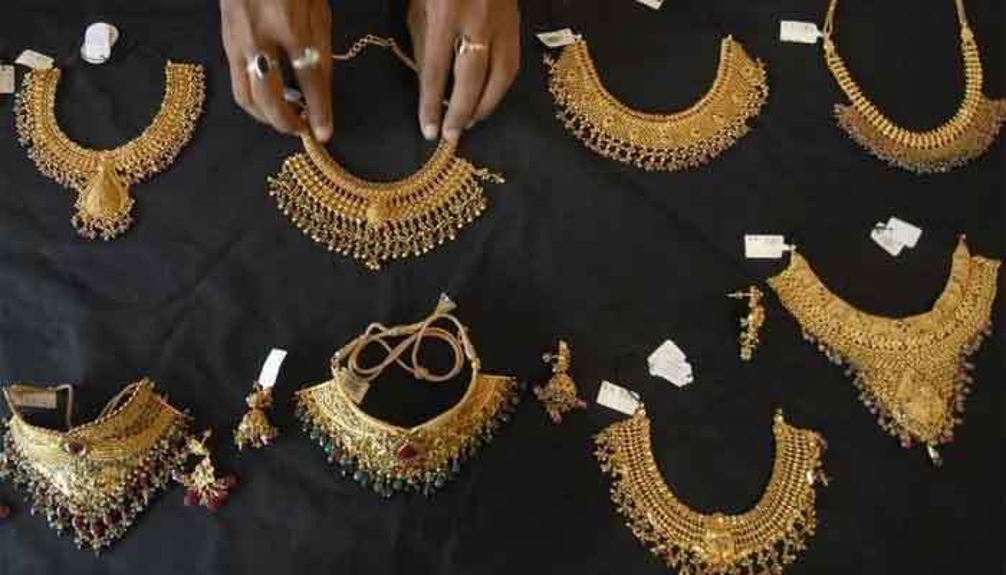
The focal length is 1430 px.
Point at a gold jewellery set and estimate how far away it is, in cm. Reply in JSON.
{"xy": [378, 204], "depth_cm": 101.2}
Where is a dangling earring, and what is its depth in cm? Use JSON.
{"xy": [559, 385], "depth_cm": 96.8}
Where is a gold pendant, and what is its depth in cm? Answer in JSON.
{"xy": [104, 204], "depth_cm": 101.3}
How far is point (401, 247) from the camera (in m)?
1.013
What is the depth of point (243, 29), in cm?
95.0
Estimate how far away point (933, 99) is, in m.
1.098
